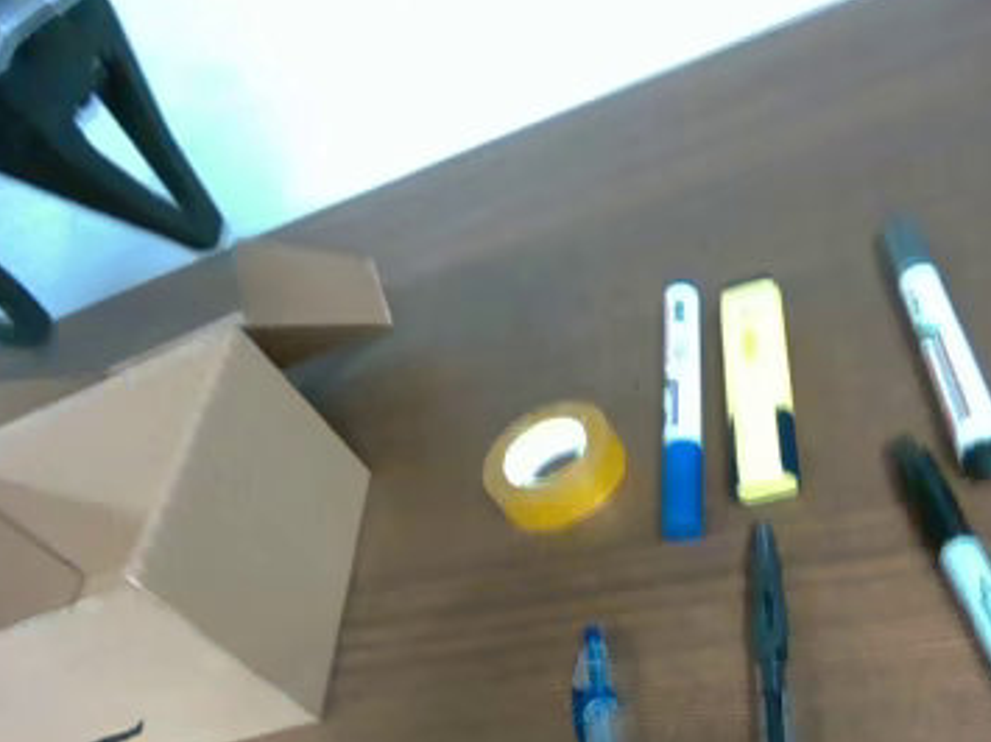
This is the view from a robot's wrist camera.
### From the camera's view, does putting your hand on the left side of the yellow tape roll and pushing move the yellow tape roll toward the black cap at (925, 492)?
yes

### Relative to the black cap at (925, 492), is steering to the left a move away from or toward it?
away from

